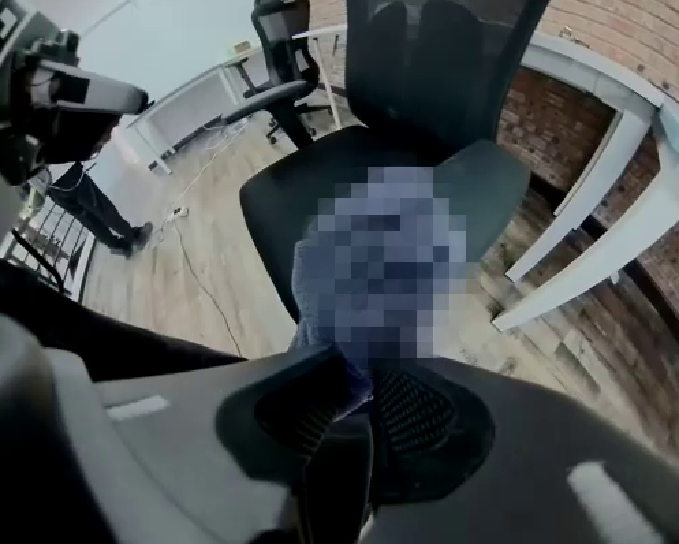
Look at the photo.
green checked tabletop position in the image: Not in this picture
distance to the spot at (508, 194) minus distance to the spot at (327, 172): -33 cm
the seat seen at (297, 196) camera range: 46 cm
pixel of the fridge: Not in frame
